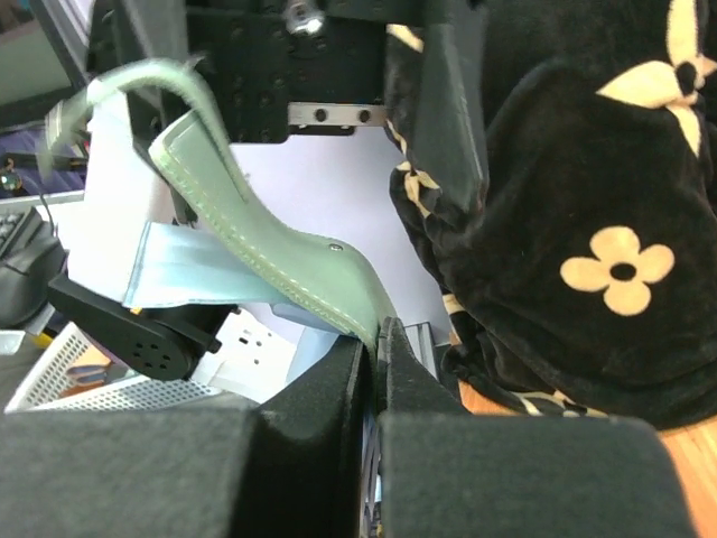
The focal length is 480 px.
Query: How far apart are pixel 362,100 and pixel 466,363 in real space, point to point in millimetres? Number only.
Result: 513
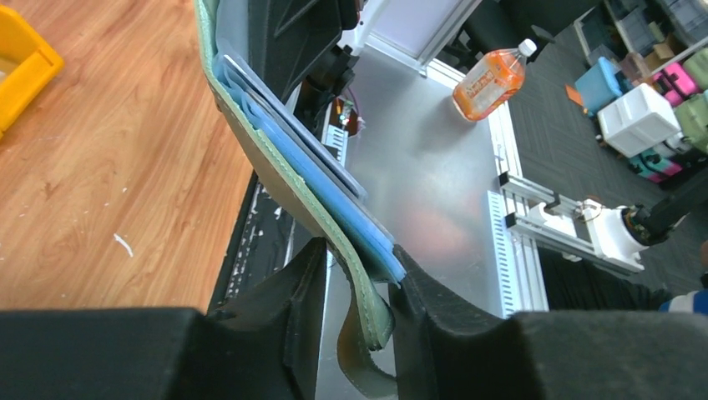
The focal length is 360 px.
Query: How far apart are pixel 442,146 and pixel 546,58 in real space, point to point in millimetres? Number only.
Result: 3647
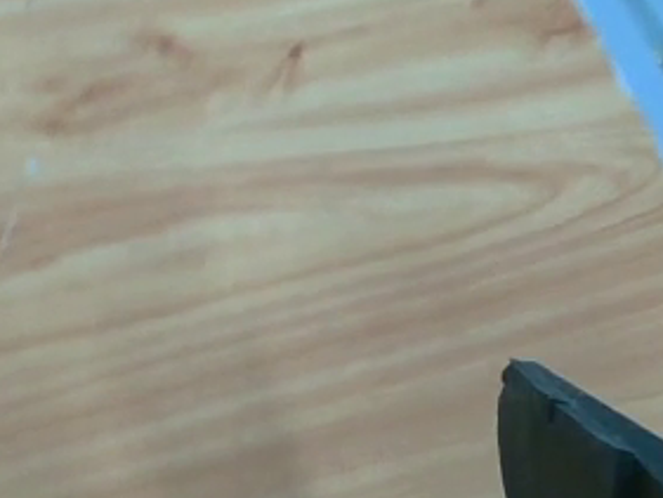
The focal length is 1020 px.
Query: How far apart are pixel 182,166 and pixel 461,187 in real space, point to point in millimetres? Number only.
Result: 81
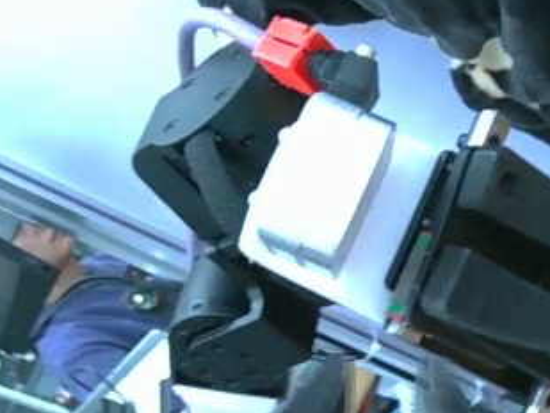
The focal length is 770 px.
Query: How far apart are pixel 485,153 and pixel 331,105 in real space, point to point in millimetres? Number only.
Result: 58
